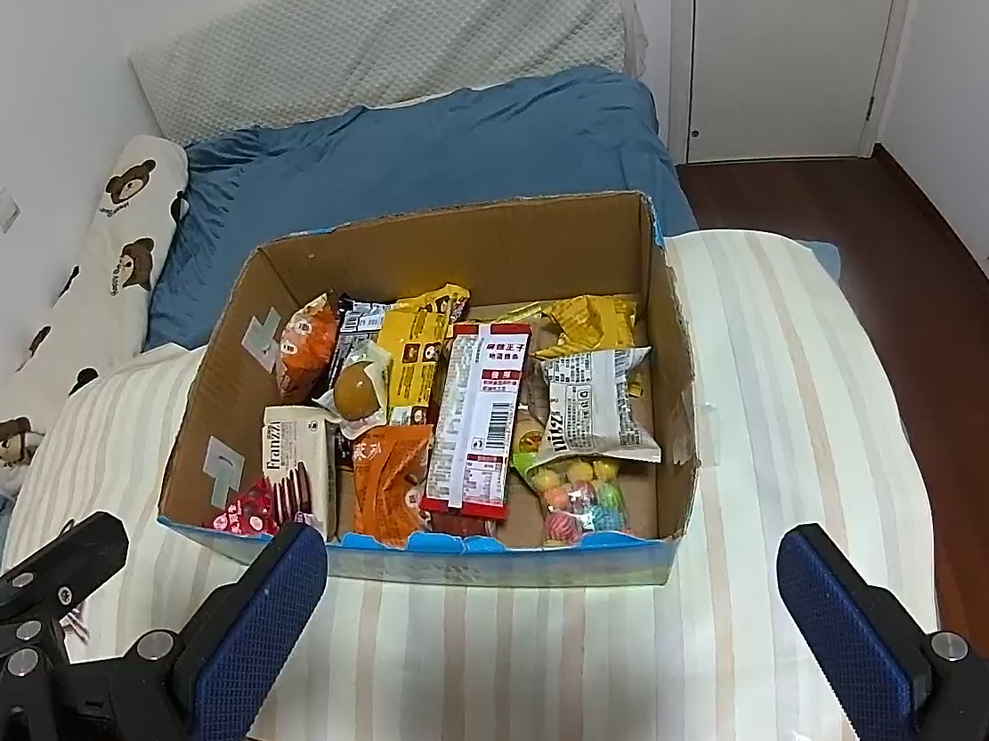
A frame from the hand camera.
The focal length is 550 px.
Prompt: Is the long red-and-white packet at (478,421) too wide for fingers limited to a 0.08 meters opening?
[A] Yes
[B] No
Response: B

Prompt: Look at the white Franzzi packet at (300,456): is the long red-and-white packet at (478,421) to its left or its right in the photo?
[A] left
[B] right
Response: B

Prompt: The orange packet at (389,479) needs to end up where the long red-and-white packet at (478,421) is; how far left/right, up/down and forward/back should it go by the camera's axes?
[A] left 0.064 meters / up 0.042 meters / forward 0.016 meters
[B] left 0.064 meters / down 0.042 meters / forward 0.016 meters
[C] right 0.064 meters / down 0.042 meters / forward 0.016 meters
[D] right 0.064 meters / up 0.042 meters / forward 0.016 meters
Response: D

